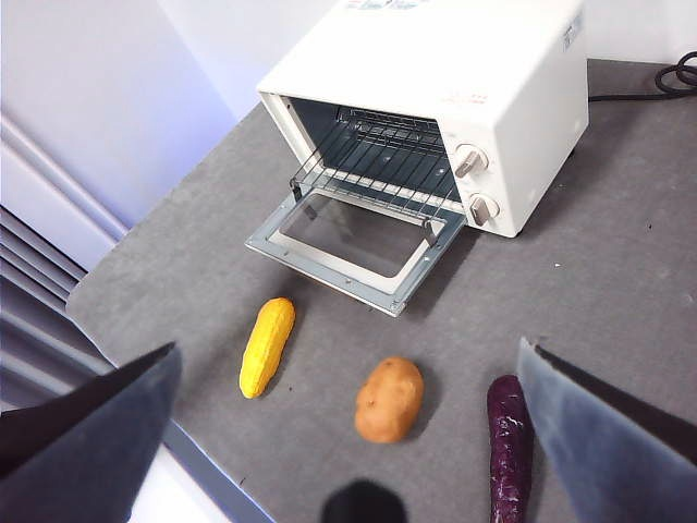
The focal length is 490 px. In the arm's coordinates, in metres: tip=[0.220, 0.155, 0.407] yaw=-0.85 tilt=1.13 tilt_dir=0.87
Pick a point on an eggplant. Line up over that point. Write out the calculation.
Eggplant: pixel (510, 446)
Where the gripper would land: below the image
Error right in the image ~ 0.036 m
Error up in the image ~ 0.102 m
Image right, in the arm's axes = (cos(yaw), sin(yaw)) = (cos(-0.85), sin(-0.85)) = (0.660, -0.751)
Image up, in the arm's axes = (-sin(yaw), cos(yaw)) = (0.751, 0.660)
Move = error right * image right + error up * image up = 0.036 * (0.660, -0.751) + 0.102 * (0.751, 0.660) = (0.100, 0.040) m
New position = tip + move = (0.220, 0.155) + (0.100, 0.040) = (0.320, 0.195) m
Distance to move = sqrt(0.100**2 + 0.040**2) = 0.108 m
Lined up already (within 0.02 m)? 0.108 >= 0.02, so no
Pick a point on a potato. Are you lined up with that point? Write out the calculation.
Potato: pixel (389, 399)
Where the gripper would land: below the image
Error right in the image ~ -0.070 m
Error up in the image ~ 0.155 m
Image right, in the arm's axes = (cos(yaw), sin(yaw)) = (cos(-0.85), sin(-0.85)) = (0.660, -0.751)
Image up, in the arm's axes = (-sin(yaw), cos(yaw)) = (0.751, 0.660)
Move = error right * image right + error up * image up = -0.070 * (0.660, -0.751) + 0.155 * (0.751, 0.660) = (0.070, 0.155) m
New position = tip + move = (0.220, 0.155) + (0.070, 0.155) = (0.290, 0.310) m
Distance to move = sqrt(0.070**2 + 0.155**2) = 0.170 m
Lined up (within 0.02 m)? 0.170 >= 0.02, so no
